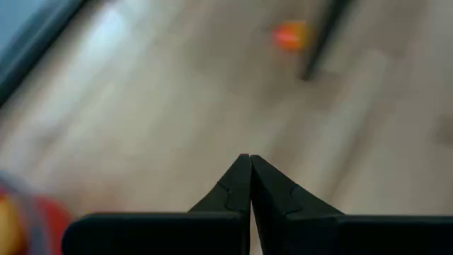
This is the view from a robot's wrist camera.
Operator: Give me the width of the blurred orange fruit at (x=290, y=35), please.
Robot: 4 cm
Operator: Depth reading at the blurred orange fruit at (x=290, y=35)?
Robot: 26 cm
